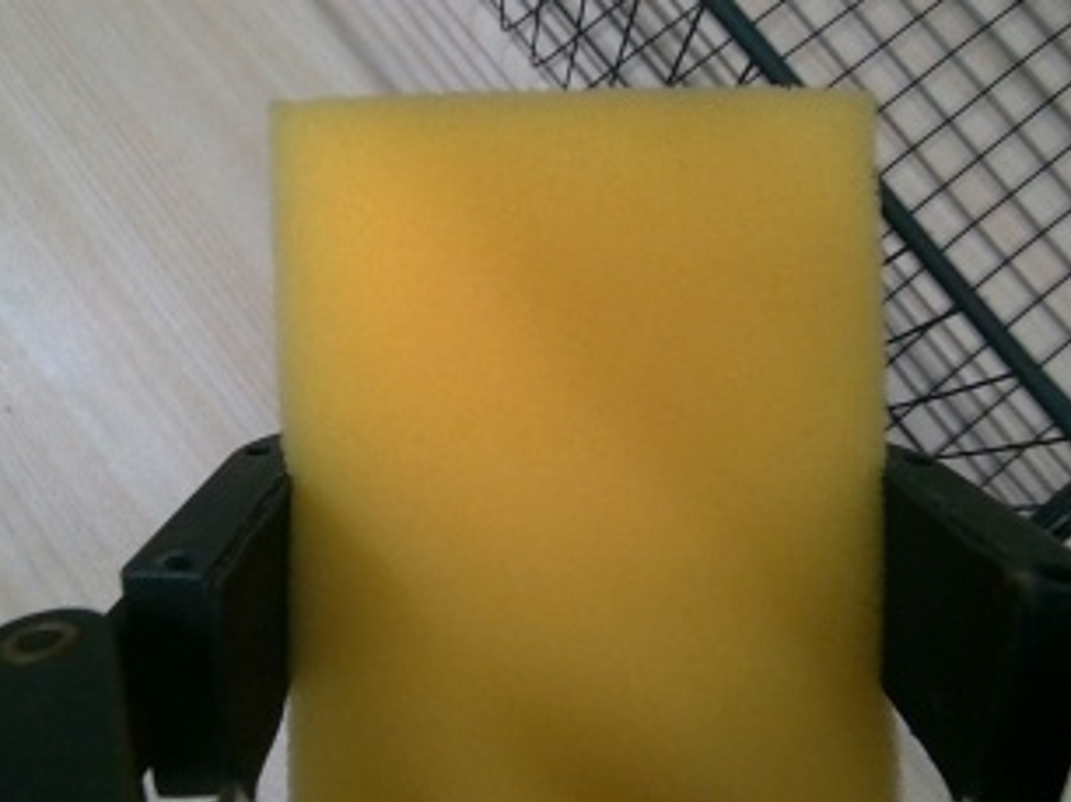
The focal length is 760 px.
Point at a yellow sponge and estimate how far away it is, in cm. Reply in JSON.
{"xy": [582, 457], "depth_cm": 7.9}
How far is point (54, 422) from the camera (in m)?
0.19
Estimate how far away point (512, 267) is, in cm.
7.8
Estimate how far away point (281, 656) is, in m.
0.08
